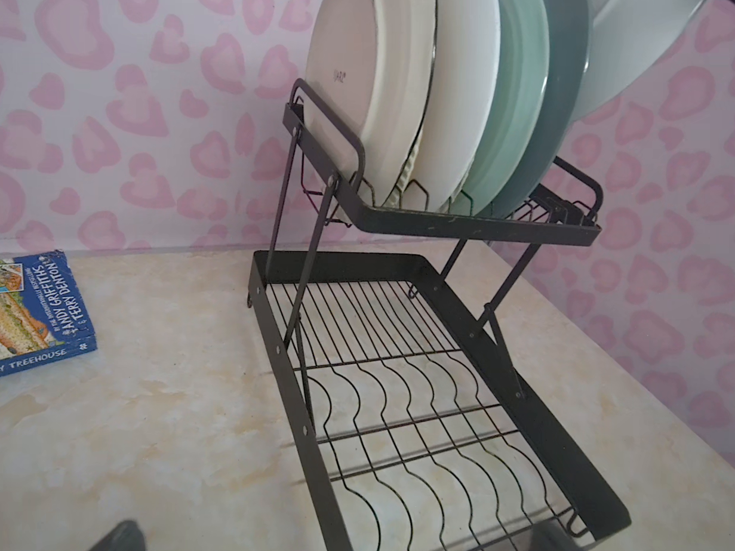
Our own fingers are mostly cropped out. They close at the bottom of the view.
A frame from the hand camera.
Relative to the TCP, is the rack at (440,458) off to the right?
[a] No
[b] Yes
[b]
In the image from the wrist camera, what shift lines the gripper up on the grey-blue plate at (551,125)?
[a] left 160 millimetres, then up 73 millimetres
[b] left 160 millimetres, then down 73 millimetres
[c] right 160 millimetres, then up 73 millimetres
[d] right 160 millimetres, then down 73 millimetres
[c]
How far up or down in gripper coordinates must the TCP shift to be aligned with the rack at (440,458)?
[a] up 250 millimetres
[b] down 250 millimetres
[b]
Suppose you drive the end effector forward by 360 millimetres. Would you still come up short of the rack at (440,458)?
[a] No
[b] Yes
[a]
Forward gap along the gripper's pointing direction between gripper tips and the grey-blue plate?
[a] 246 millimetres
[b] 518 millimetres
[a]
